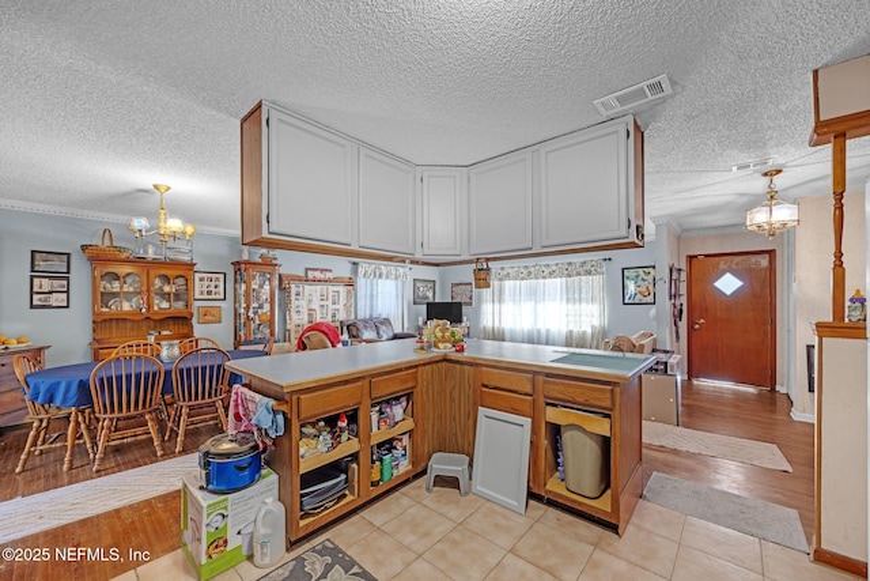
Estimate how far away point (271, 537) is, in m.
1.699
